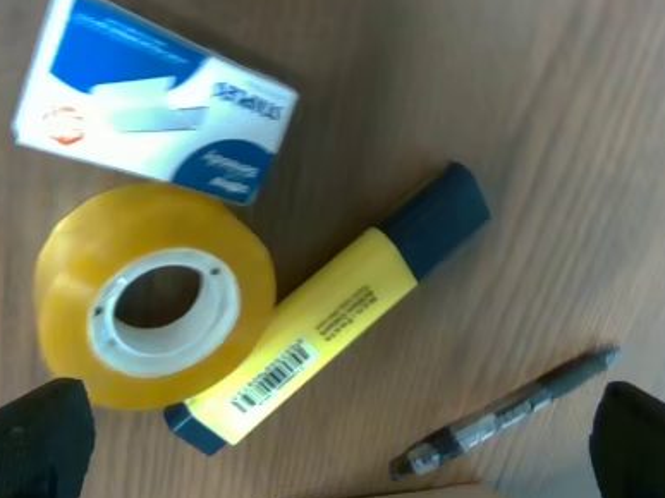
If the left side of the image is trimmed away right up to the gripper, is the yellowish tape roll removed? Answer: Yes
To group a napkin with the yellowish tape roll, which side of the photo, left or right, should it be placed on? Answer: Left
